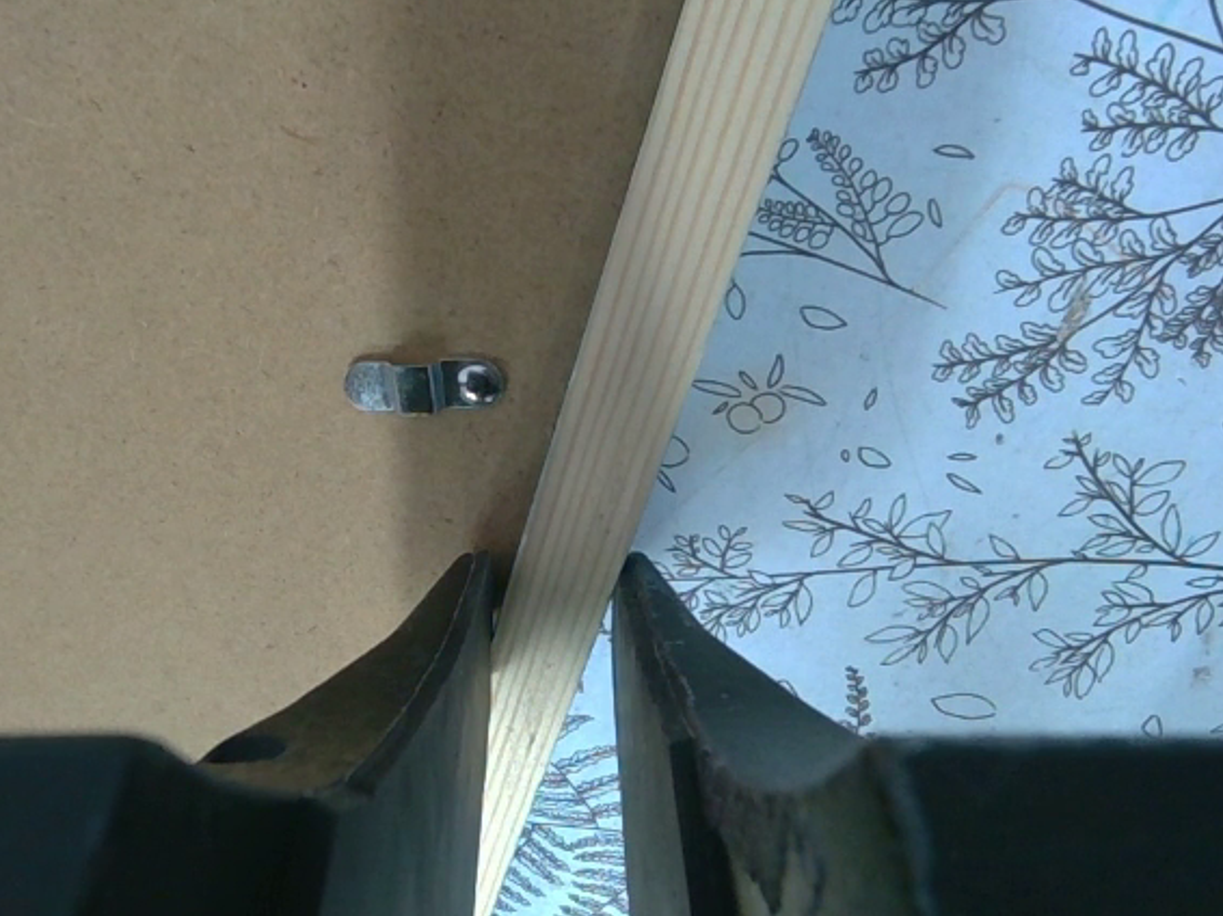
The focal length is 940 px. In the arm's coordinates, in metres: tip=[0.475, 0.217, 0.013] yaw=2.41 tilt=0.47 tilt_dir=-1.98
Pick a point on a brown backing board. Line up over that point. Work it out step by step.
Brown backing board: at (68, 178)
Spot straight below the gripper: (553, 572)
Gap right in the picture ≈ -0.068 m
Gap up in the picture ≈ 0.061 m
Picture right, in the arm's axes = (cos(yaw), sin(yaw)) = (cos(2.41), sin(2.41)) = (-0.744, 0.668)
Picture up, in the arm's axes = (-sin(yaw), cos(yaw)) = (-0.668, -0.744)
Move = gap right × picture right + gap up × picture up = -0.068 × (-0.744, 0.668) + 0.061 × (-0.668, -0.744) = (0.010, -0.091) m
New position = tip + move = (0.475, 0.217) + (0.010, -0.091) = (0.485, 0.126) m
Distance to move = √(0.010² + (-0.091)²) = 0.092 m
Lined up before moving (within 0.02 m)? 0.092 ≥ 0.02, so no
